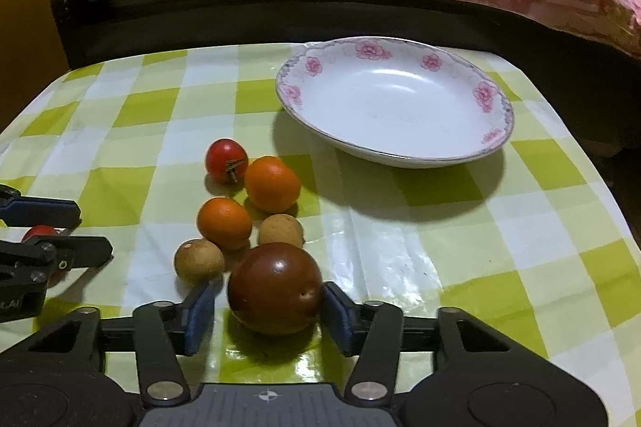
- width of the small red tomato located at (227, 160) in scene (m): 0.03
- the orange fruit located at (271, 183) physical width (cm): 3
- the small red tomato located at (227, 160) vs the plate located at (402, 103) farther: plate
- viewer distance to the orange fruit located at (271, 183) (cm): 19
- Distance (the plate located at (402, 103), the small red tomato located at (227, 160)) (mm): 156
